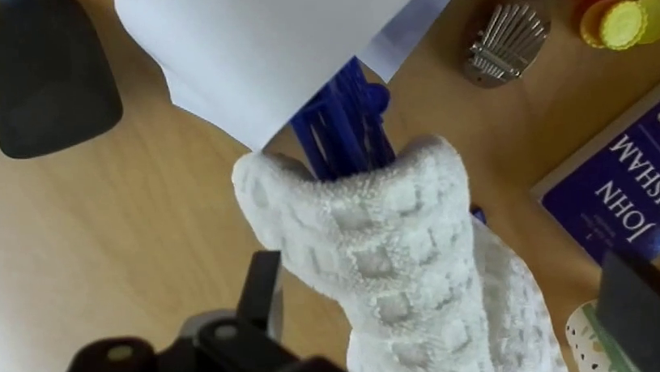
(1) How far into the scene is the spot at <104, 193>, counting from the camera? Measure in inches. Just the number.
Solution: 18
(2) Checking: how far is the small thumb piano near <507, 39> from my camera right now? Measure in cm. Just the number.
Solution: 39
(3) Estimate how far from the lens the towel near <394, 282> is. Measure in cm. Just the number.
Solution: 20
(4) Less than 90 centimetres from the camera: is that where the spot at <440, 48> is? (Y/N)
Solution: Y
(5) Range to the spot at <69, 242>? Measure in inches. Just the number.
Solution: 19
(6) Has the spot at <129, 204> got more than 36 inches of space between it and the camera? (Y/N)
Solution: N
